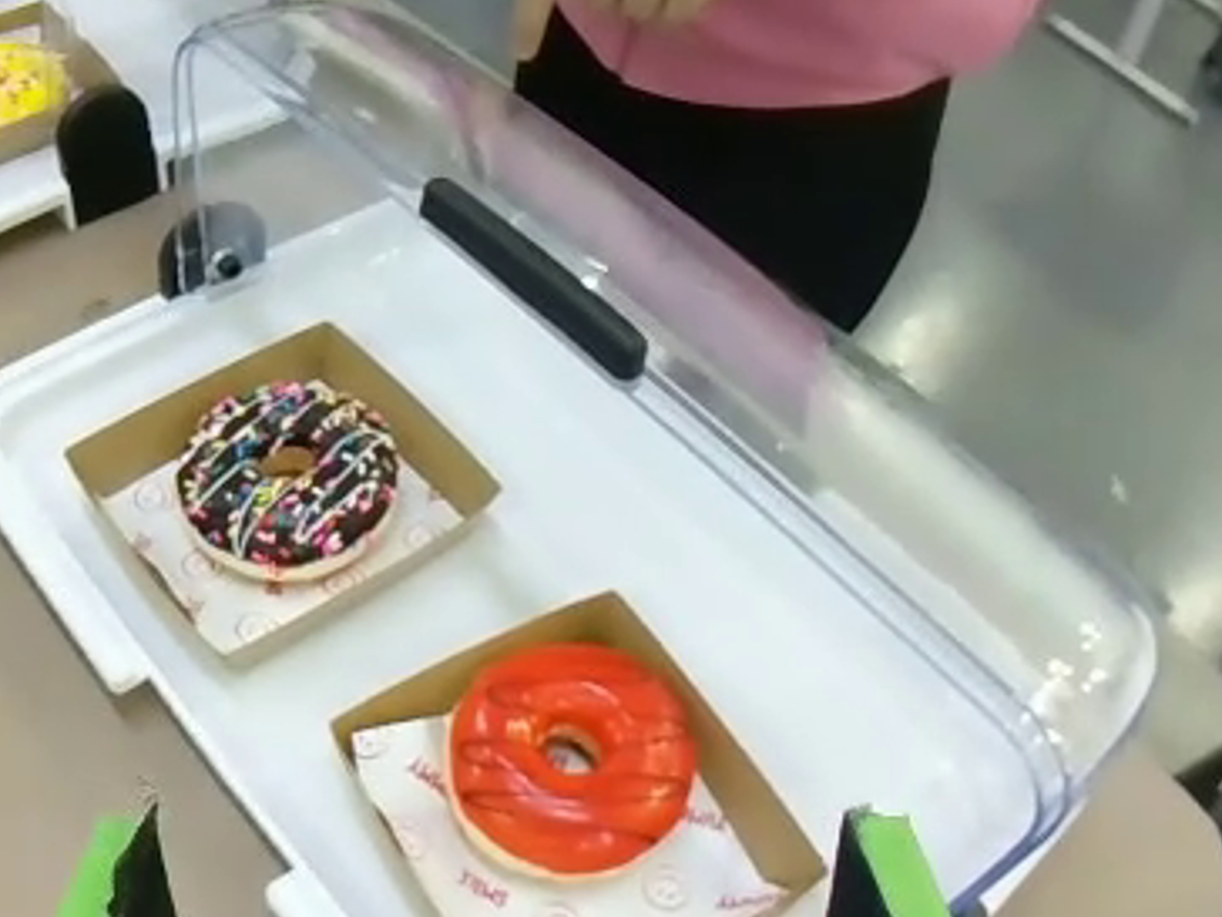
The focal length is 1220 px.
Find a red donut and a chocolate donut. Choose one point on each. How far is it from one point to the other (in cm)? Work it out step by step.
Red donut: at (575, 750), depth ≈ 44.5 cm
Chocolate donut: at (290, 465), depth ≈ 50.8 cm
Offset in the image plane ≈ 15.8 cm
Depth offset = 50.8 − 44.5 = 6.3 cm
Straight-line distance = √(offset in the image plane² + depth offset²) = √(15.8² + 6.3²) = 17.0 cm
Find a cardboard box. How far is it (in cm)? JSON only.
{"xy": [119, 455], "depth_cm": 51.7}
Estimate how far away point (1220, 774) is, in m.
1.214
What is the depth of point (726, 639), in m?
0.505
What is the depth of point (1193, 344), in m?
2.134
